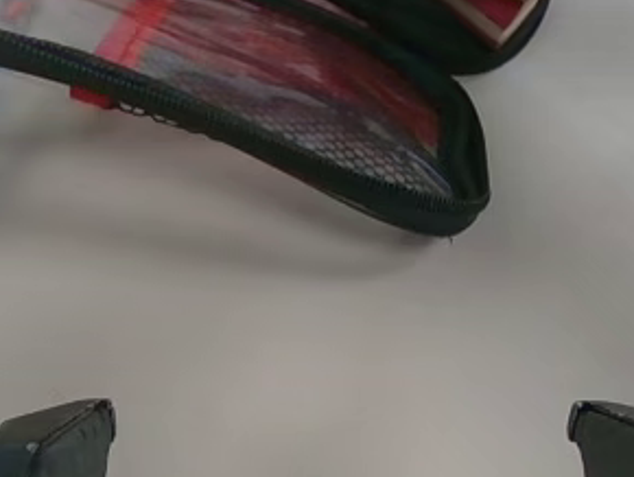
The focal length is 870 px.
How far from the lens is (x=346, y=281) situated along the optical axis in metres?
0.24

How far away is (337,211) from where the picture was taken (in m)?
0.26

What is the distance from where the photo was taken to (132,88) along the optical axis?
0.20m

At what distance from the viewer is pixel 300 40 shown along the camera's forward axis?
11.72 inches

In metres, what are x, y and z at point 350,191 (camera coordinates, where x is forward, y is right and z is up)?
(0.223, 0.008, 0.011)

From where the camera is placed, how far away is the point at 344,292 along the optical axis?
0.775ft

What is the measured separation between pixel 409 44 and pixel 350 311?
0.391 ft

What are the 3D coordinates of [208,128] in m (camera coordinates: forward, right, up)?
(0.209, -0.026, 0.026)

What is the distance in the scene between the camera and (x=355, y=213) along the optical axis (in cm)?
26.0

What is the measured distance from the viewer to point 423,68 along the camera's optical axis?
302mm

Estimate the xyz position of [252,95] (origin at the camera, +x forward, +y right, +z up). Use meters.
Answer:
(0.258, -0.019, 0.041)

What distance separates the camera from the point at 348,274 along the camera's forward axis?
0.791 ft

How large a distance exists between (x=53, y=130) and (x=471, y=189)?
4.97 inches

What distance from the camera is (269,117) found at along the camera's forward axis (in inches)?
9.83
